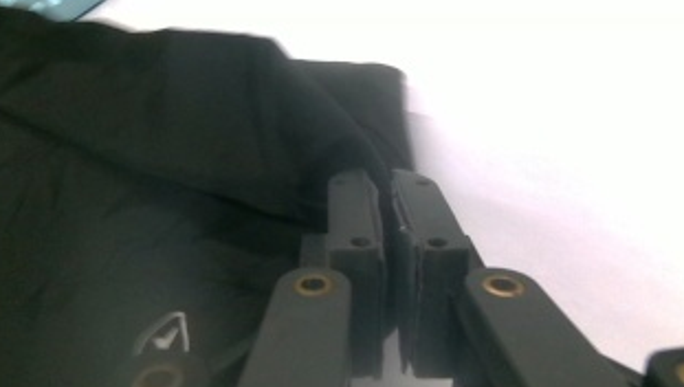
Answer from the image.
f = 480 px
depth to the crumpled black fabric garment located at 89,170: 0.187 m
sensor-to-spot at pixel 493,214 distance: 0.174 m
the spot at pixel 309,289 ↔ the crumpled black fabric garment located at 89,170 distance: 0.151 m
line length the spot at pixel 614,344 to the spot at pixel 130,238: 0.159 m
